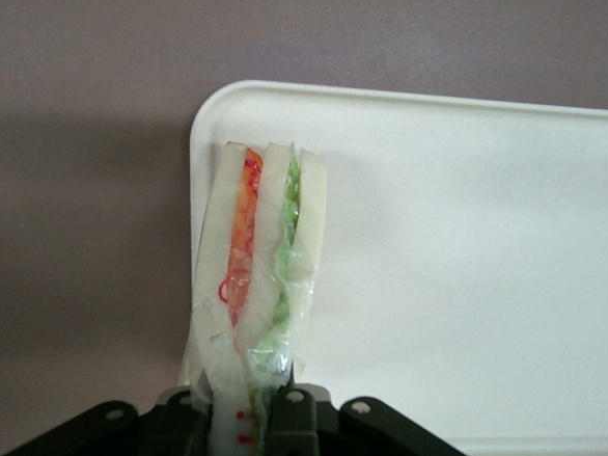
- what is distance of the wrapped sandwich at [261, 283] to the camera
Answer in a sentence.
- From the lens, the wrapped sandwich at [261, 283] is about 12.5 cm away.
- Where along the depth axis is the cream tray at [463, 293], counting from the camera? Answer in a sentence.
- From where the picture was taken, the cream tray at [463, 293] is about 27.2 cm away.
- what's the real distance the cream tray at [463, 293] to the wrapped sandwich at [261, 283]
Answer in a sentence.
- Taking depth into account, the cream tray at [463, 293] and the wrapped sandwich at [261, 283] are 19.3 cm apart.
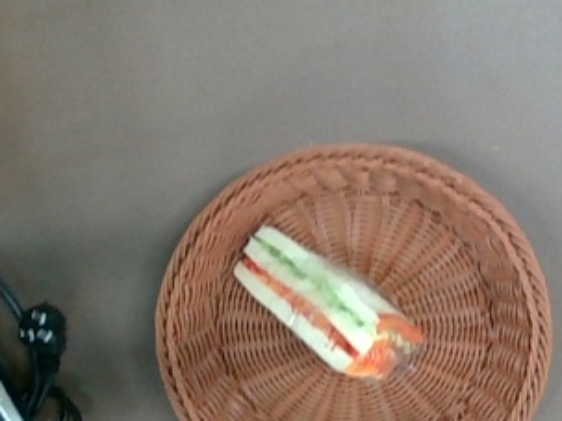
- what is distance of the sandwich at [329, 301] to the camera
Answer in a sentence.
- From the lens, the sandwich at [329, 301] is about 47.9 cm away.
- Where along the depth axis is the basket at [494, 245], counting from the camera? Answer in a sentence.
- From where the picture was taken, the basket at [494, 245] is about 51.8 cm away.
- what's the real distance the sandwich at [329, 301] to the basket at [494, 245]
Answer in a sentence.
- Taking depth into account, the sandwich at [329, 301] and the basket at [494, 245] are 13.5 cm apart.
